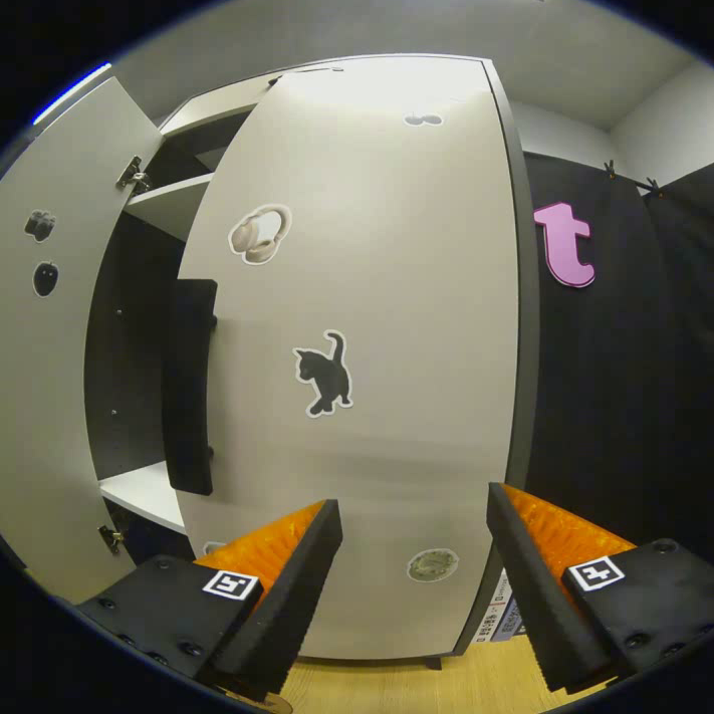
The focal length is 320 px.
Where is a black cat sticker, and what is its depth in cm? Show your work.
Location: (318, 369)
Edges: (296, 378), (347, 369)
Apparent size = sqrt((347 - 296)**2 + (378 - 369)**2) = 52 px
True size ~ 3.6 cm
Distance = focal length * true size / apparent size = 320 * 3.6 / 52 = 22.2 cm
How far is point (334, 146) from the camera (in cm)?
21.9
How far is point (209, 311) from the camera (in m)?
0.154
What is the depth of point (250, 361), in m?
0.205
